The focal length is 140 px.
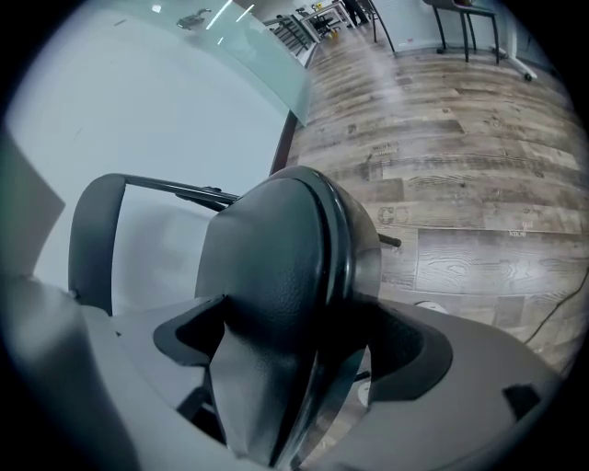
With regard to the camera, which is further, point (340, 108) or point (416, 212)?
point (340, 108)

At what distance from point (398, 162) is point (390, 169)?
4.8 cm

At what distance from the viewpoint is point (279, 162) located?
0.84 metres

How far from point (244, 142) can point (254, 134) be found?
0.10 metres

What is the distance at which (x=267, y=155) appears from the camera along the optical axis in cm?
77.1

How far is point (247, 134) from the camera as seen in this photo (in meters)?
0.65

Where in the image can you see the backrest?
[93, 231]

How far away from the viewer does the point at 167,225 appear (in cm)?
40.1

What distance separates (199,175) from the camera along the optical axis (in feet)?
1.60

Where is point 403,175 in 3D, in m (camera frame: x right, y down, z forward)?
(0.420, -0.226, 0.429)

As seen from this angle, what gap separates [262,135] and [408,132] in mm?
771

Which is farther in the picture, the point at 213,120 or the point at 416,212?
the point at 213,120

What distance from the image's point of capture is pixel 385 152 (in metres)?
0.49

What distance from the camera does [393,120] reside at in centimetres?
47.6

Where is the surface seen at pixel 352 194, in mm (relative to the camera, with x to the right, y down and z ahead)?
(249, -167, 551)

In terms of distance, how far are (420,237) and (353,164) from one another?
419 mm

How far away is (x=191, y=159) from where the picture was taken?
45.5 centimetres

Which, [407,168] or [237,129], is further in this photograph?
[237,129]

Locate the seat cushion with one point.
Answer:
[277,240]
